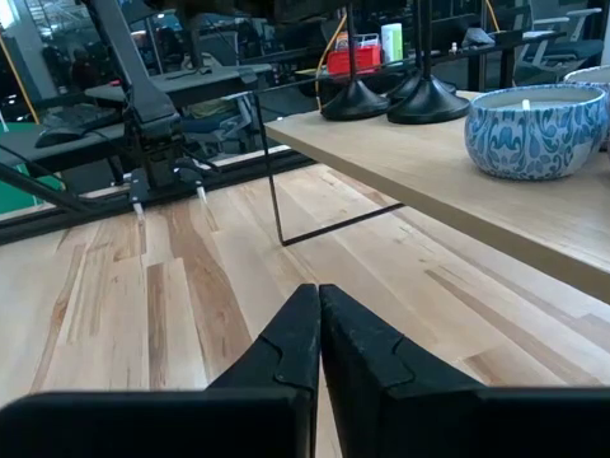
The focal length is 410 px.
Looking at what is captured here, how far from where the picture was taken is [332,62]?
2.426 meters

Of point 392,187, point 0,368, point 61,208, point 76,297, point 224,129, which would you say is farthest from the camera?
point 224,129

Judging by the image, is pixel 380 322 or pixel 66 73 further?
pixel 66 73

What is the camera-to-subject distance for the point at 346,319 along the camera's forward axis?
0.268ft

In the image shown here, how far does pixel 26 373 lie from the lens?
0.347 metres

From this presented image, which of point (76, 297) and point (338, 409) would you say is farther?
point (76, 297)

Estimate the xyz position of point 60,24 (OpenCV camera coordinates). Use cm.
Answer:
(-193.6, -161.3, 312.5)

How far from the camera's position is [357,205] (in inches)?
22.64

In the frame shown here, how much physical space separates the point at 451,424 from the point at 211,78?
1.219 meters

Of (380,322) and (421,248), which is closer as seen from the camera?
(380,322)

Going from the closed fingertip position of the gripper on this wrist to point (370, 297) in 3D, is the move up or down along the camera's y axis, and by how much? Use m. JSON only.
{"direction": "down", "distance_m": 0.044}

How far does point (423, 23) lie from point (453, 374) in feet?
1.308

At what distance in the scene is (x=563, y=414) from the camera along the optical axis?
0.119ft

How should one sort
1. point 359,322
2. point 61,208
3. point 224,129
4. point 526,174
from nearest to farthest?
point 359,322, point 526,174, point 61,208, point 224,129

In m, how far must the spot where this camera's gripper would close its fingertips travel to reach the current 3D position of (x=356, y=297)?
0.284

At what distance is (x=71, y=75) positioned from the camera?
3.250m

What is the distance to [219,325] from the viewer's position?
0.376m

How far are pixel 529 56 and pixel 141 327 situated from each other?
163.71 inches

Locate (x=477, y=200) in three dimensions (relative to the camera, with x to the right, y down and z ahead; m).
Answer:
(0.082, -0.014, 0.202)

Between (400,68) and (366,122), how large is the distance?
211.6cm

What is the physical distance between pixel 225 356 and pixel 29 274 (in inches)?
14.02

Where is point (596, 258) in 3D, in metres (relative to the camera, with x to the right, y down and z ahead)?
(0.101, 0.010, 0.147)

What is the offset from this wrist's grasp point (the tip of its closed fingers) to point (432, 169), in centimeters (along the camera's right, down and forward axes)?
(7.0, -5.4, 13.8)

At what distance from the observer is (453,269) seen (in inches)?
16.05

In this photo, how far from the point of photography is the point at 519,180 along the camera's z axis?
0.215 m

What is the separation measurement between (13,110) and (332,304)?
3.963 m

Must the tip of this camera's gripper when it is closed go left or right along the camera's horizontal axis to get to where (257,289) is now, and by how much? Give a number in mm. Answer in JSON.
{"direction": "left", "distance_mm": 54}
